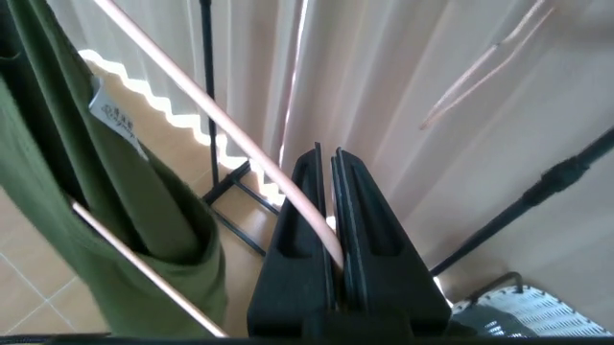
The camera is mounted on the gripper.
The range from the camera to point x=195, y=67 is 39 inches.
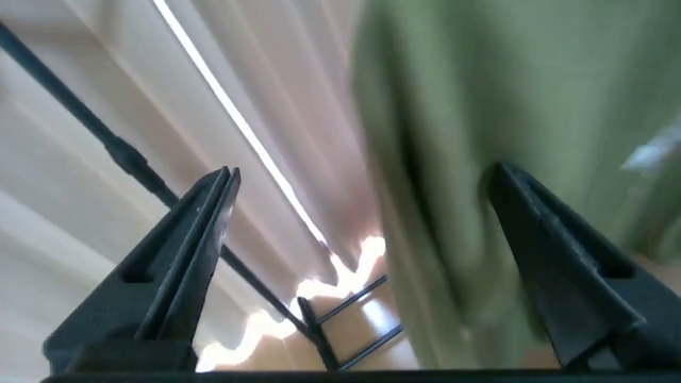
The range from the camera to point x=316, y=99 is 29 inches.
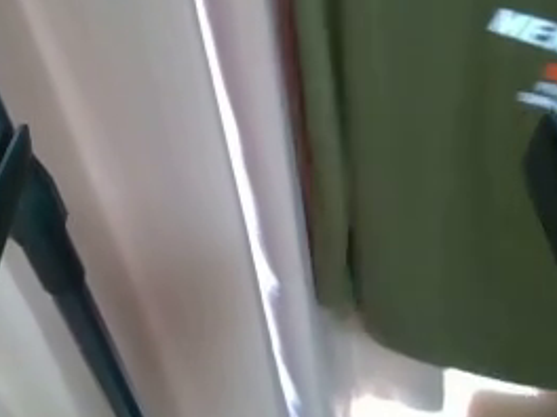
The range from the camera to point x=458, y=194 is 23 inches.
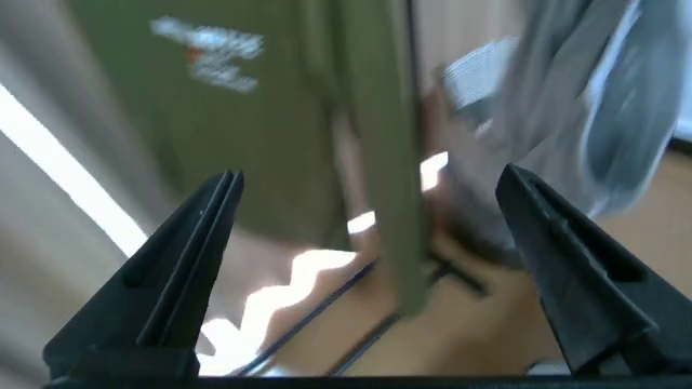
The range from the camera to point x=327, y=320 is 36 inches.
